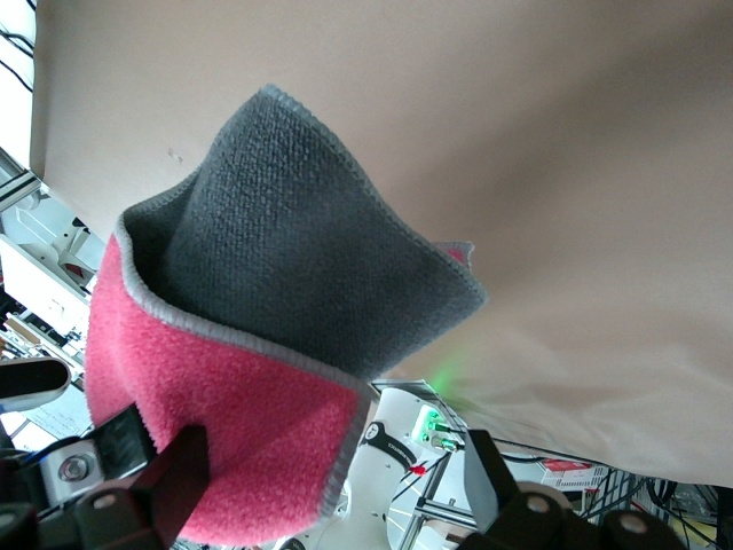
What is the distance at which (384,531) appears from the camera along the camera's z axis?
88.5 centimetres

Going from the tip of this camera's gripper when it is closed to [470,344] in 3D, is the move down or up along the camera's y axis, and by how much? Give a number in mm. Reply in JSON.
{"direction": "down", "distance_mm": 56}

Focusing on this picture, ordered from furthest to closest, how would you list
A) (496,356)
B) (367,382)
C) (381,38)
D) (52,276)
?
(52,276), (496,356), (381,38), (367,382)

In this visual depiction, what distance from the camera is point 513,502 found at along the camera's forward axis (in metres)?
0.106

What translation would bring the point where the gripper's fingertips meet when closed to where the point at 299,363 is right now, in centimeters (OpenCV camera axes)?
(-1.3, -3.0, -1.1)

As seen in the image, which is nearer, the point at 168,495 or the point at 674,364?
the point at 168,495

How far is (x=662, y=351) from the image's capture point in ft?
1.845

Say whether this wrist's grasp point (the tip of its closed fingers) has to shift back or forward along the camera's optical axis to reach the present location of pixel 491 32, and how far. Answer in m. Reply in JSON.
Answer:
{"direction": "forward", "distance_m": 0.231}

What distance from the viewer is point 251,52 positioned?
541 millimetres

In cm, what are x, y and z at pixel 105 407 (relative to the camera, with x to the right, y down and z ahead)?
(-9.4, 4.6, 15.6)

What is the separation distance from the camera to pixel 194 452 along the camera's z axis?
0.138m

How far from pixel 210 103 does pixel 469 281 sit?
24.27 inches

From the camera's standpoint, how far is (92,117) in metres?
0.841

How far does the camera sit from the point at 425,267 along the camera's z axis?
157 mm

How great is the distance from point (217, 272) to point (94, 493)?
0.240ft

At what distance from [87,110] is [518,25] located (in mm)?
806

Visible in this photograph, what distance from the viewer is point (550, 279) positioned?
568 mm

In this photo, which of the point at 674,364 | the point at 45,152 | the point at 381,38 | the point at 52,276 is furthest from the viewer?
the point at 52,276

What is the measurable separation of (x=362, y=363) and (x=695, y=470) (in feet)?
2.642

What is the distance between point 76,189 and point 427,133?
1.039 metres

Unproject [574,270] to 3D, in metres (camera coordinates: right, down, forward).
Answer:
(0.251, -0.007, 0.540)

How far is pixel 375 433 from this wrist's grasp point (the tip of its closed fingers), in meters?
0.860

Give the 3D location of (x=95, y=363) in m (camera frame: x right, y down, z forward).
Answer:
(-0.098, 0.031, 0.157)

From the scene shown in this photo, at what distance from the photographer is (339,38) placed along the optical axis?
0.471m

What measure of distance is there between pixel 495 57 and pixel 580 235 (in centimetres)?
21.9

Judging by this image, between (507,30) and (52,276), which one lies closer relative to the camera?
(507,30)
